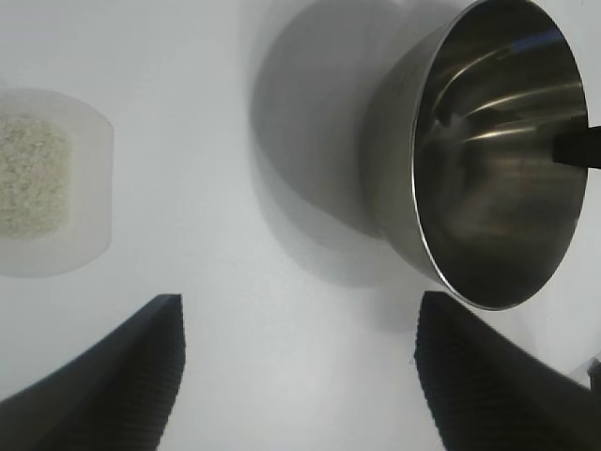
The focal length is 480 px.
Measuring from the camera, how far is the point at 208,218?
316 mm

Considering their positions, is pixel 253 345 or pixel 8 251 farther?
pixel 253 345

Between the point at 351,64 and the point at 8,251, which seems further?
the point at 351,64

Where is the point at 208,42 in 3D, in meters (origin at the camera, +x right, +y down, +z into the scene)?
(-0.062, -0.108, 0.310)

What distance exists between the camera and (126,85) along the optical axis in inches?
11.24

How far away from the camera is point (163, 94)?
29.7 centimetres

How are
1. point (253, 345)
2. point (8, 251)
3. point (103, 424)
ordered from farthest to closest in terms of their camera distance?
point (253, 345)
point (8, 251)
point (103, 424)

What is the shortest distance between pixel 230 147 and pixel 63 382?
0.247 metres

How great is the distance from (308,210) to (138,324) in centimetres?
26.3

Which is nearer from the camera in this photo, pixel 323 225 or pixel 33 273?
pixel 33 273

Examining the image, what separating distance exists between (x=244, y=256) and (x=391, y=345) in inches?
6.55

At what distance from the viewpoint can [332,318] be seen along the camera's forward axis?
38.0cm

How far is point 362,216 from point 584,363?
353 millimetres

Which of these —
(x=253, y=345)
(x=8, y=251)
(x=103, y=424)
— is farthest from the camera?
(x=253, y=345)

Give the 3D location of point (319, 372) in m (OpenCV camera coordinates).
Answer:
(0.010, 0.123, 0.376)

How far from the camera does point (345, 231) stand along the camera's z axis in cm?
38.0

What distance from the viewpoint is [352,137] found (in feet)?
1.241

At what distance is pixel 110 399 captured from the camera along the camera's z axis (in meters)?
0.080

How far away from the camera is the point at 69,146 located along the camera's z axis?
0.267m

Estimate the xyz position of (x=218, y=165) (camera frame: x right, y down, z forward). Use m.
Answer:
(-0.057, -0.030, 0.313)

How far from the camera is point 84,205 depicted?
274 millimetres

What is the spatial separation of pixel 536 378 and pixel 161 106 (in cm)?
26.6

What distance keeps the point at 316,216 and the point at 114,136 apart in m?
0.153
